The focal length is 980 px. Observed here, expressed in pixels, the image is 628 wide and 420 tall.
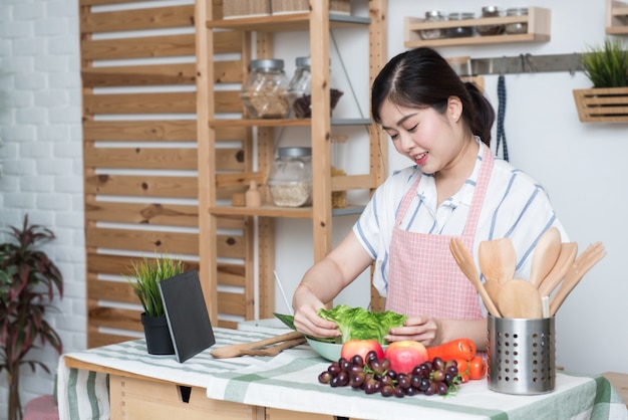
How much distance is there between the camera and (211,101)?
391cm

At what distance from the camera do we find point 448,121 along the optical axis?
2545 millimetres

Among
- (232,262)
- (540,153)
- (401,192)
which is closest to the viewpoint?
(401,192)

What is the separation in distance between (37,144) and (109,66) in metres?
0.61

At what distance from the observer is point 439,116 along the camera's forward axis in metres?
2.52

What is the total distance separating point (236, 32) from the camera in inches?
165

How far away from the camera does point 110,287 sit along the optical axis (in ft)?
15.4

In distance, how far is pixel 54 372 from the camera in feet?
16.3

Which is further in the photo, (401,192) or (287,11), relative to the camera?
(287,11)

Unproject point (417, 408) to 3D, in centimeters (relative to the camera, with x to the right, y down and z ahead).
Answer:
(20, 38, 187)

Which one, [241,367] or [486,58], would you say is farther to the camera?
[486,58]

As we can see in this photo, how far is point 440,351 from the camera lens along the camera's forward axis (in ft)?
7.03

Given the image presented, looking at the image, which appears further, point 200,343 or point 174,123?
point 174,123

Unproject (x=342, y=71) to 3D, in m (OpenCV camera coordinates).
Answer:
(0.12, -0.56, 3.98)

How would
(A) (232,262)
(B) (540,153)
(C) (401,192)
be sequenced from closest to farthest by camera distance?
(C) (401,192) < (B) (540,153) < (A) (232,262)

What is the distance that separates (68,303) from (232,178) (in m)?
1.40

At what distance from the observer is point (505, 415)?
1837 millimetres

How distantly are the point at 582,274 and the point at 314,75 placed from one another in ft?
5.64

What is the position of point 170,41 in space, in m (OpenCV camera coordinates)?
(-0.64, -0.75, 4.39)

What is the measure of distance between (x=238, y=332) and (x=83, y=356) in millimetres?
452

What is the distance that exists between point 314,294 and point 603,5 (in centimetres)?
145

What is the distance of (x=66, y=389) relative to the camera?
251 centimetres

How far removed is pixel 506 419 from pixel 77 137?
340cm
